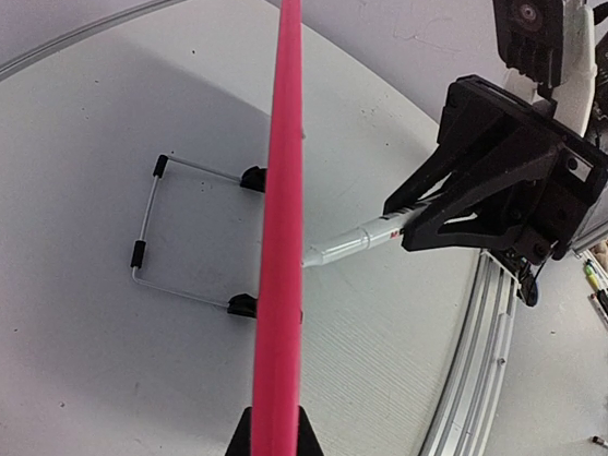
[request] Which is closest to the camera between the point at <493, 143> and the point at <10, 339>?
[reply] The point at <493, 143> is in front.
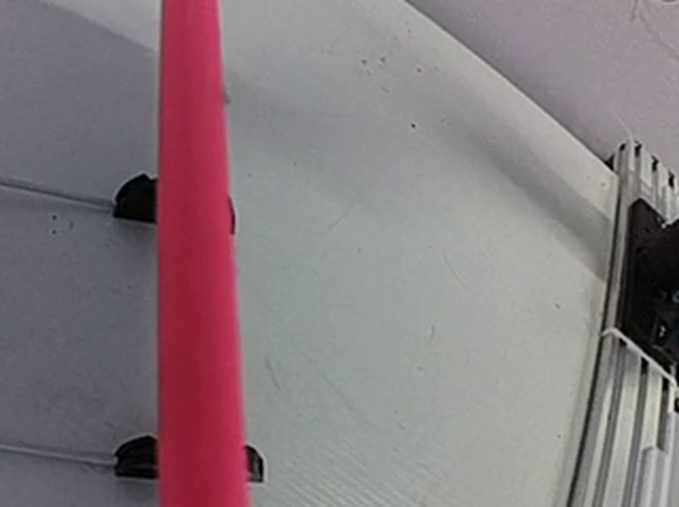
[request] Which is closest to the camera between the point at <94, 20> and the point at <68, 136>?
[reply] The point at <68, 136> is in front.
